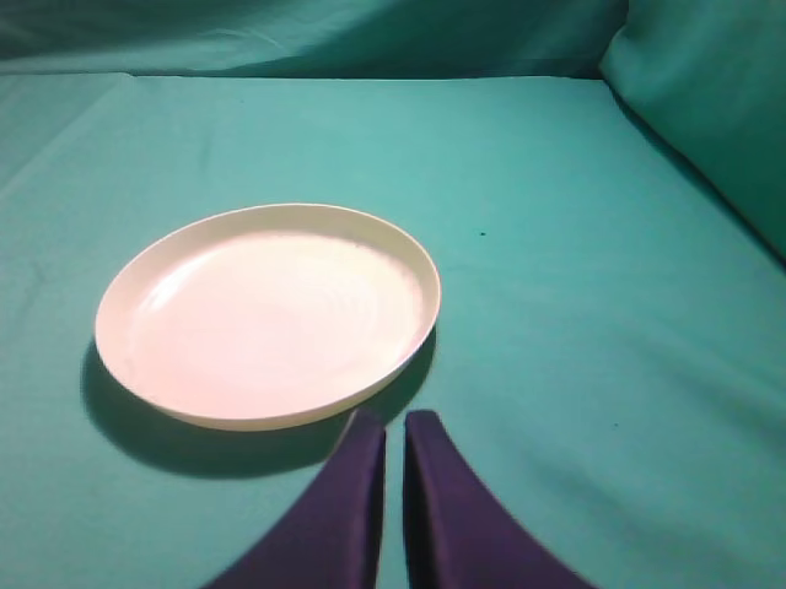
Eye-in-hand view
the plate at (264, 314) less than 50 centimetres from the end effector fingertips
yes
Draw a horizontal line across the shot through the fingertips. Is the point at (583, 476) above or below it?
below
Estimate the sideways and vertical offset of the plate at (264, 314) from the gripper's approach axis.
6.9 centimetres left / 9.4 centimetres down
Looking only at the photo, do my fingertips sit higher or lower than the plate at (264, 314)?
lower
